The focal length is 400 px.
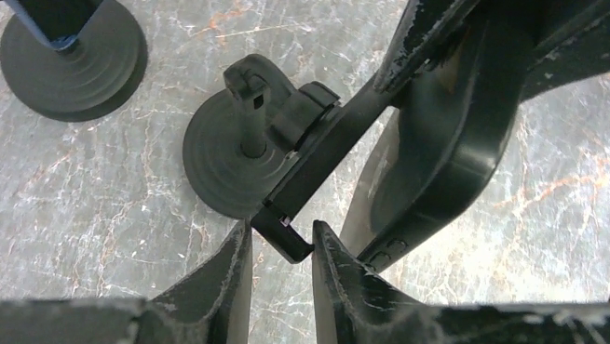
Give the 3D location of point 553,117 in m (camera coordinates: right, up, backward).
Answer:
(0.221, 0.049, -0.362)

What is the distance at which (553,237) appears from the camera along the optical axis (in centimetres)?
34.2

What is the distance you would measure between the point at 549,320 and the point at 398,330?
1.4 centimetres

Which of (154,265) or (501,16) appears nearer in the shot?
(501,16)

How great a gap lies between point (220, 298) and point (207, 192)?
243 millimetres

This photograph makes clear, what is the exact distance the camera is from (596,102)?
0.369 metres

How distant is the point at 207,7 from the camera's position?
348mm

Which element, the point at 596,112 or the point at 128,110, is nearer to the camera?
the point at 128,110

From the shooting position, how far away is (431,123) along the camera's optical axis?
0.079 m

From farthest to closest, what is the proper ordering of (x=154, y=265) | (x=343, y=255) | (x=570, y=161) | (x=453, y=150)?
1. (x=570, y=161)
2. (x=154, y=265)
3. (x=343, y=255)
4. (x=453, y=150)

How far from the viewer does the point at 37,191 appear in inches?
12.08

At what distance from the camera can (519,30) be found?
2.64 inches

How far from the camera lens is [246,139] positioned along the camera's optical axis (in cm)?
28.8

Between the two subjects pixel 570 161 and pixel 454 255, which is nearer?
pixel 454 255

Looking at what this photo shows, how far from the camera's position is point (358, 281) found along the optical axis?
0.086 metres

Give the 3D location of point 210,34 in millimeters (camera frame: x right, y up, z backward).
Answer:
(-82, 118, -344)

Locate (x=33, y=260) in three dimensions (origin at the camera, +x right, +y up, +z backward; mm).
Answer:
(-206, -67, -297)

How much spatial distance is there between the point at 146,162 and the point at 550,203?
340 mm

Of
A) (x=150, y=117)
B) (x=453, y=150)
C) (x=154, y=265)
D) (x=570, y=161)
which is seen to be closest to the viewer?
(x=453, y=150)

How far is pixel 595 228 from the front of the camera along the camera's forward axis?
34.7 centimetres

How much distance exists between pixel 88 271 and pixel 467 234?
30.2 centimetres

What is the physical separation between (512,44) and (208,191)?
269 mm
